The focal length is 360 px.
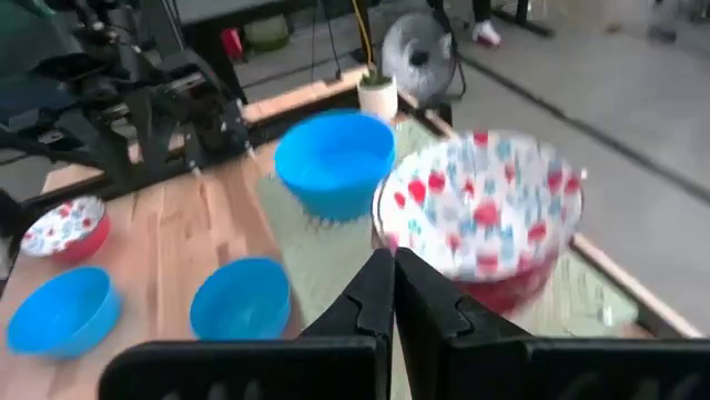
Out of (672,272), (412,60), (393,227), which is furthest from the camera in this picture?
(412,60)

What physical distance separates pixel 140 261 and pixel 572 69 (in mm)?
2854

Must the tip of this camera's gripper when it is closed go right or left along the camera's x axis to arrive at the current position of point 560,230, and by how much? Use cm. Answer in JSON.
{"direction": "right", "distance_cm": 10.5}

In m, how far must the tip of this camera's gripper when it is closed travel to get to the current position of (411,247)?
0.138

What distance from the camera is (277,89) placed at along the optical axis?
2.851 metres

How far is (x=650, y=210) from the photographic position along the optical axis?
155.5cm

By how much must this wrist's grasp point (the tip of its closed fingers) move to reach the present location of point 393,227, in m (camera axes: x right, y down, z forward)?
(0.010, -0.001, 0.130)

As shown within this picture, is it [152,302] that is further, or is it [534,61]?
[534,61]

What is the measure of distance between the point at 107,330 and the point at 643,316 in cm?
62.6

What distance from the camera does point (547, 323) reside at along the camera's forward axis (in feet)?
0.852

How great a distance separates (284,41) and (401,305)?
3.856 meters

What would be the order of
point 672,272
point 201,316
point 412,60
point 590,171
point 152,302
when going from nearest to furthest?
point 201,316, point 152,302, point 672,272, point 590,171, point 412,60

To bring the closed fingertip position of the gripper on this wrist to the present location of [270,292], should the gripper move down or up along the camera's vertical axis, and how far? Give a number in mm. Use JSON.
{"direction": "down", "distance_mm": 100}

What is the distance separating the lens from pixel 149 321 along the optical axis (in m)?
0.469

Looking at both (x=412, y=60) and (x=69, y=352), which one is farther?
(x=412, y=60)

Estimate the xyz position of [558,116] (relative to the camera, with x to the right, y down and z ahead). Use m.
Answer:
(1.172, -0.507, 2.150)

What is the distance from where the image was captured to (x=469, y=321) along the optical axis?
0.207 feet

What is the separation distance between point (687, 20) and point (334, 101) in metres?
3.445

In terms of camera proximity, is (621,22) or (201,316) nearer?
(201,316)

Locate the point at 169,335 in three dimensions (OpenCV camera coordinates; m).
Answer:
(-0.242, 0.168, 0.451)

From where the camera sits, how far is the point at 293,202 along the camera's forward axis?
15.38 inches

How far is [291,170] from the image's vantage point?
1.202 feet

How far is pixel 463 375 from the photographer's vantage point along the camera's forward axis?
53 millimetres

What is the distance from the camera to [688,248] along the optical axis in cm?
140.1

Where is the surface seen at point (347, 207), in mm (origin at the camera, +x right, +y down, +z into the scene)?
(-13, 6, 338)

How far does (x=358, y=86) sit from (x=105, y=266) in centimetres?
52.7

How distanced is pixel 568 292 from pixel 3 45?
47.6cm
